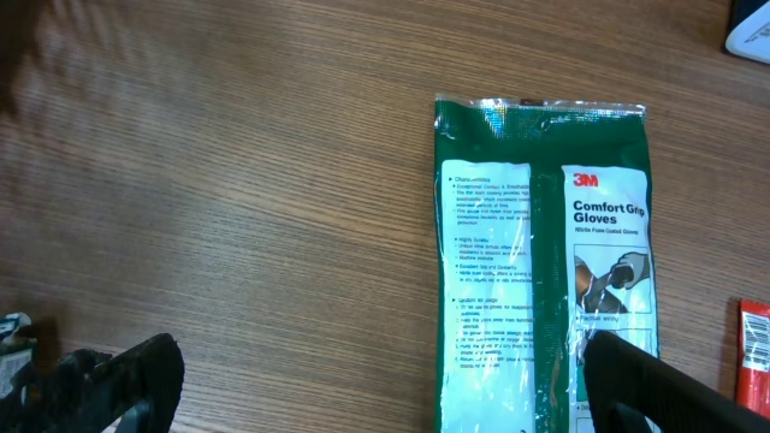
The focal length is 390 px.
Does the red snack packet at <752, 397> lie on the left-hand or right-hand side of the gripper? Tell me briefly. Right!
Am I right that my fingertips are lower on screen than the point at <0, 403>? No.
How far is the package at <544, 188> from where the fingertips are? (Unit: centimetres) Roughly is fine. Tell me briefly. About 17 cm.
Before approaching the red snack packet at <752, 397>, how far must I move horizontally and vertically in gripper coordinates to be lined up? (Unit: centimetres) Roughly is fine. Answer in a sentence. Move the gripper 22 cm right and 12 cm down.
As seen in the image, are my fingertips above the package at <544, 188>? No.
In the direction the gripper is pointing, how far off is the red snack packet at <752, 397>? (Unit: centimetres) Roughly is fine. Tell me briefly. Approx. 9 cm.
